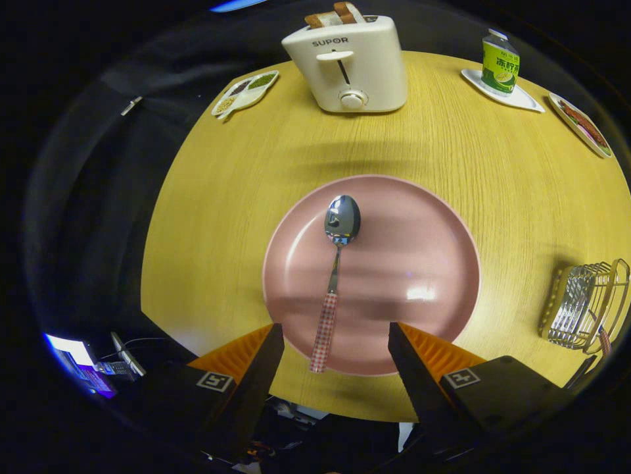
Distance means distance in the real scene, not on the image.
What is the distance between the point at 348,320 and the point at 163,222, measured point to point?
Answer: 40.5 centimeters
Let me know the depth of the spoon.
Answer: 20.2 centimeters
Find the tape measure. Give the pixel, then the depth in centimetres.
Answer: tape measure not found
